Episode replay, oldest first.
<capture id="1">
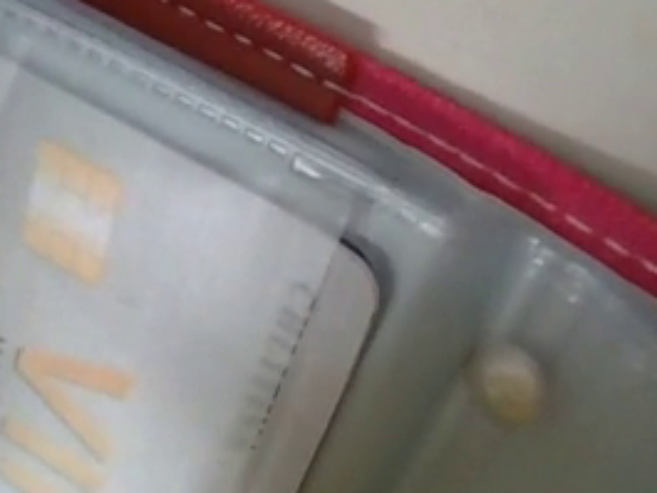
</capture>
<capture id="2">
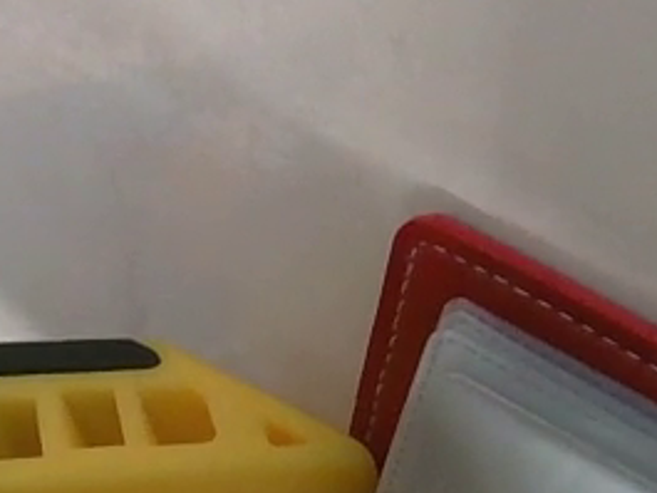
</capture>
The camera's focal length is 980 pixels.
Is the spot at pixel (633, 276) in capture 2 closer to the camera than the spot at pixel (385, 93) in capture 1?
no
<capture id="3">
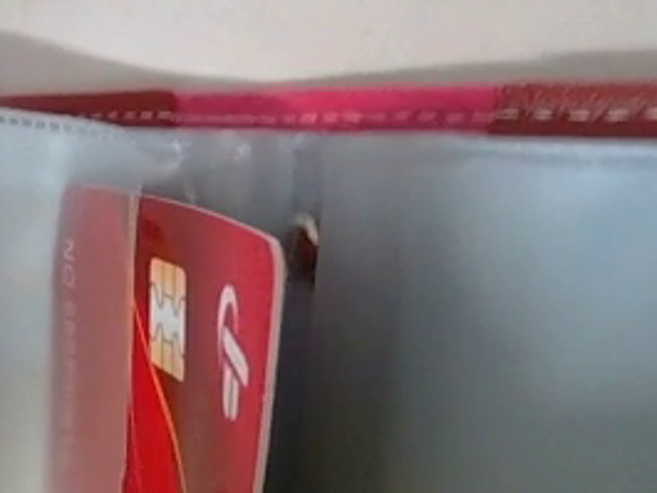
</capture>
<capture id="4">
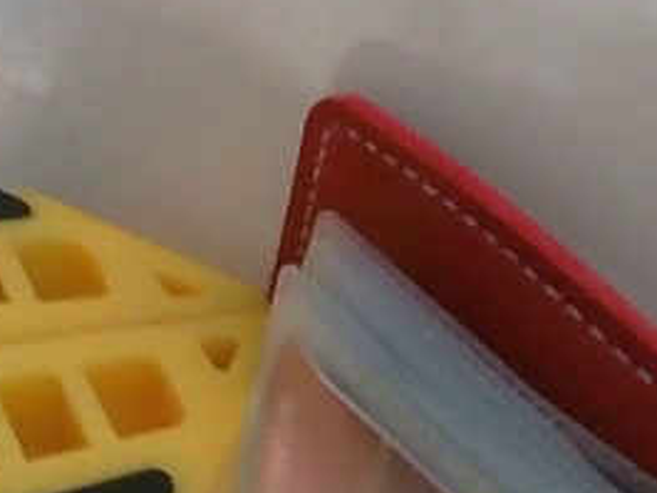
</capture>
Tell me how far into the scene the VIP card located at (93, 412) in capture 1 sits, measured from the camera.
0.091 metres
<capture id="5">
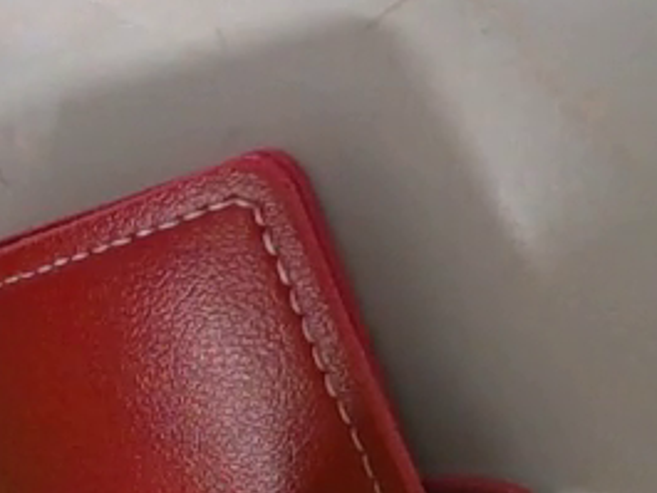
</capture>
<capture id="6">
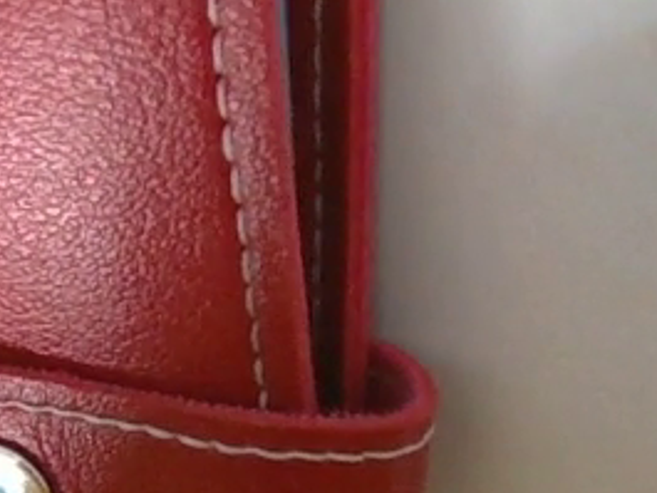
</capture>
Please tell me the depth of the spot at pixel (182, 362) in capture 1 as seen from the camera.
0.085 metres
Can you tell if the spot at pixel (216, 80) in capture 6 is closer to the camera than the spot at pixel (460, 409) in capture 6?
yes
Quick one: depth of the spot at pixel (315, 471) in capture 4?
0.108 metres
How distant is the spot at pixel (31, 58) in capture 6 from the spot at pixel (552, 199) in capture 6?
0.038 metres
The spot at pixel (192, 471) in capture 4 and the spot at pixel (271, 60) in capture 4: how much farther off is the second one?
0.022 metres
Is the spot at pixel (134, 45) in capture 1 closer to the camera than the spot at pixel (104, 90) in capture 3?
yes
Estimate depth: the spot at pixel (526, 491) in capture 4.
0.100 metres
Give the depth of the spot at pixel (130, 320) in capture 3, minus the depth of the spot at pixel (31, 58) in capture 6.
0.042 metres
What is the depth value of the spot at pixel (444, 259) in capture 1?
0.074 metres
